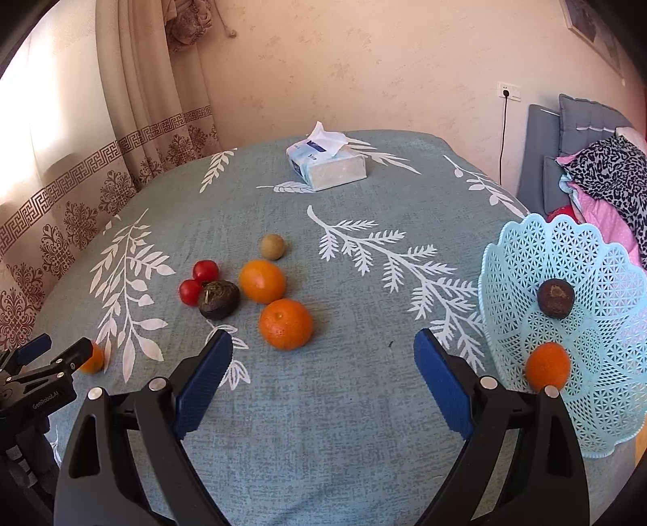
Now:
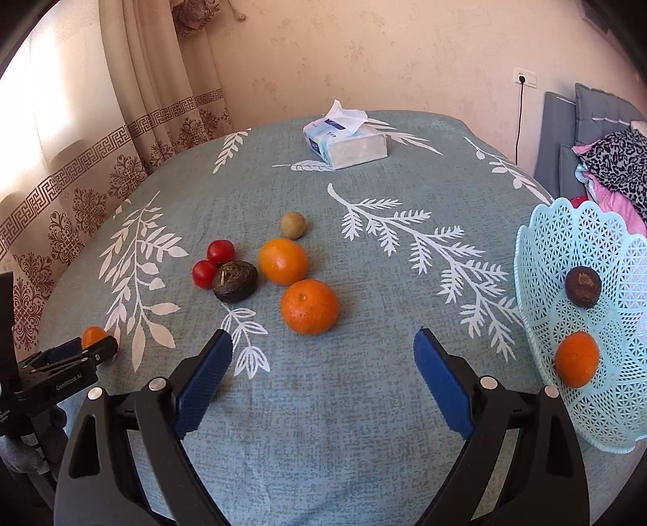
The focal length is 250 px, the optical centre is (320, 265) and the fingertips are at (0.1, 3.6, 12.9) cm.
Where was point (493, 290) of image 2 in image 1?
[463, 305]
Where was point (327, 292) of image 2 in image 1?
[301, 310]
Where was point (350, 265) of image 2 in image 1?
[326, 284]
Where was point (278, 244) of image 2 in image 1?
[258, 264]
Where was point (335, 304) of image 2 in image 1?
[309, 322]
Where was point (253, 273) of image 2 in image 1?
[235, 292]
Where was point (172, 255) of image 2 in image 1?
[160, 273]
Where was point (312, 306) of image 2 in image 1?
[288, 323]
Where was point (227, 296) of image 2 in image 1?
[211, 314]
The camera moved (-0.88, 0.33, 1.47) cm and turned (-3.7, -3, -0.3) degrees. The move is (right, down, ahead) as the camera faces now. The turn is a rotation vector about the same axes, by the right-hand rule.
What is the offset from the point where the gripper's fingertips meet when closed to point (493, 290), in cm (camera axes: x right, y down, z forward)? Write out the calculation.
Same point in image 1: (463, 305)
Lens distortion: too large to triangulate
Depth by eye: about 16.6 cm
Right of the camera: about 14.0 cm
Down from the camera: about 2.0 cm
Offset = (right, down, depth) - fingertips = (14.0, 2.0, 16.6) - (0.1, 3.6, 12.9) = (13.9, -1.6, 3.7) cm
Between the fingers? no
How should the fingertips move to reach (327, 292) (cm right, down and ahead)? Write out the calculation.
Same point in image 1: (301, 310)
Lens distortion: small
With the camera's turn undone = (301, 310) rotated by (3.7, 3, 0.3) degrees = (314, 293)
Disparity in x = 314 - 327 = -13 px
Pixels from centre = 314 - 320 = -6 px
Depth = (focal length * move right - pixels from centre * move ahead) / disparity = (250 * (-0.88) - (-6) * 1.47) / (-13) = (-220 - (-8.82)) / (-13) = -211.18 / (-13) = 16.2 cm
Right of the camera = (x - centre x) * depth / focal length = (327 - 320) * 16.2 / 250 = 0.5 cm
Down from the camera = (y - centre y) * depth / focal length = (292 - 265) * 16.2 / 250 = 1.7 cm
Offset = (right, down, depth) - fingertips = (0.5, 1.7, 16.2) - (0.1, 3.6, 12.9) = (0.4, -1.9, 3.3) cm
Between the fingers? no
